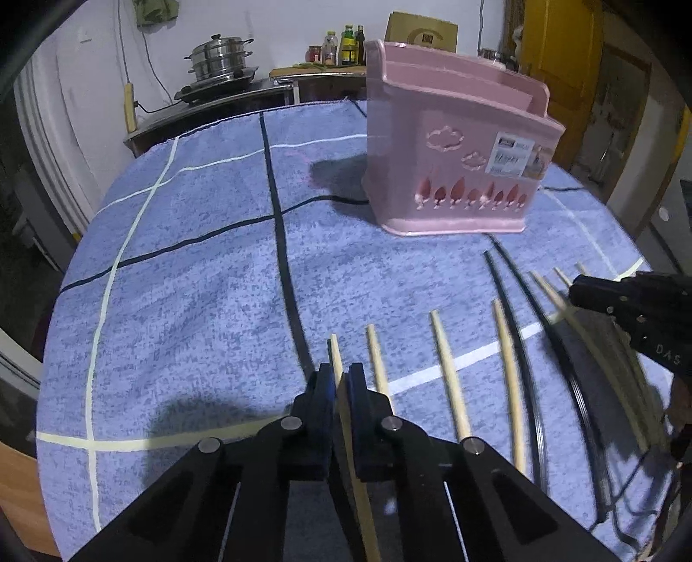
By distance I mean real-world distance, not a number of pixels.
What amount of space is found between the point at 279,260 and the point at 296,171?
13.0cm

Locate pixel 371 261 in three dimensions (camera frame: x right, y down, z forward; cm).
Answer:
(1.8, -2.7, 17.1)

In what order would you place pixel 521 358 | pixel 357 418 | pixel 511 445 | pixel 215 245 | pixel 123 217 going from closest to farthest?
pixel 357 418 < pixel 511 445 < pixel 521 358 < pixel 215 245 < pixel 123 217

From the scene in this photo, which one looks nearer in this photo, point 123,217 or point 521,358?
point 521,358

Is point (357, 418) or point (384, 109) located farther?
point (384, 109)

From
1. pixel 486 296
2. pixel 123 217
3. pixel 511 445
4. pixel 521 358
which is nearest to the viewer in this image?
pixel 511 445

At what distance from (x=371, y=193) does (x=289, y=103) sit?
0.932m

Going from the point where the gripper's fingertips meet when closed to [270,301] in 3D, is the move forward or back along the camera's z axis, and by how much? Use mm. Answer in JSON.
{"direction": "forward", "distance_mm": 22}

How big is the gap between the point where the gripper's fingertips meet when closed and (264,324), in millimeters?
51

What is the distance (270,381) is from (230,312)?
50 millimetres

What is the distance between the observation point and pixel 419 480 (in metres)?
0.055

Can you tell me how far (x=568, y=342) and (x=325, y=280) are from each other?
177 mm

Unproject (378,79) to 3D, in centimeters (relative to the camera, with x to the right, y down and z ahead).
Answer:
(2.3, -14.5, 12.6)

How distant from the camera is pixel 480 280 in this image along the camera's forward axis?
0.165 metres

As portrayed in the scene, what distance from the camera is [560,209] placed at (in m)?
0.228

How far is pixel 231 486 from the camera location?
62 millimetres

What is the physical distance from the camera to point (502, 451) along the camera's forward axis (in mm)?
104

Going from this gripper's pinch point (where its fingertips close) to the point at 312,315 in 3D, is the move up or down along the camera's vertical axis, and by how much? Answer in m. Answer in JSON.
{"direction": "up", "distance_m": 0.028}

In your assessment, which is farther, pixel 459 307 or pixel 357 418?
pixel 459 307

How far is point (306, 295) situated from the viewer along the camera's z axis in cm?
15.5

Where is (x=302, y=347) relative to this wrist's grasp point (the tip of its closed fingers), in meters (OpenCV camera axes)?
(-0.021, -0.011, 0.007)

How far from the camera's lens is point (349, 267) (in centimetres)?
16.8

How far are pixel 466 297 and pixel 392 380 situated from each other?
0.242 feet

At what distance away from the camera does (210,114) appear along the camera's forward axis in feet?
2.500

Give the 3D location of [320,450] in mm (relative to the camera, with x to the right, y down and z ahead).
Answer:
(-7, 45, 71)

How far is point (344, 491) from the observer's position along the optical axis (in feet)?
0.321

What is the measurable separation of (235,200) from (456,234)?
19.3cm
